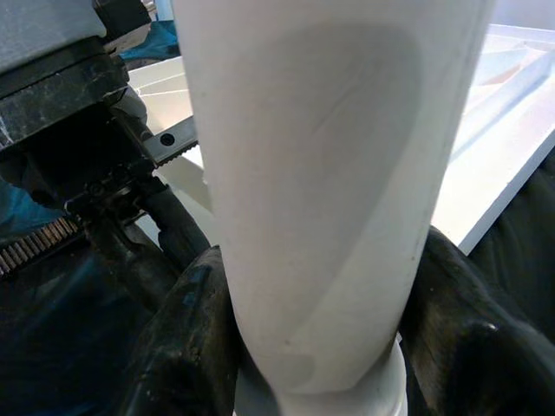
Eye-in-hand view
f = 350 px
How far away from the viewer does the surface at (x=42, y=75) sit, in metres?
The surface at (x=42, y=75) sits about 0.069 metres away.

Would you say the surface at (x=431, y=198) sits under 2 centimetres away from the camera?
nope

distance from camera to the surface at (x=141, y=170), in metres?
Maybe 0.112 metres.

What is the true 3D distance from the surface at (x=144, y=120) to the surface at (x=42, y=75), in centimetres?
Best guess: 6.1 centimetres.

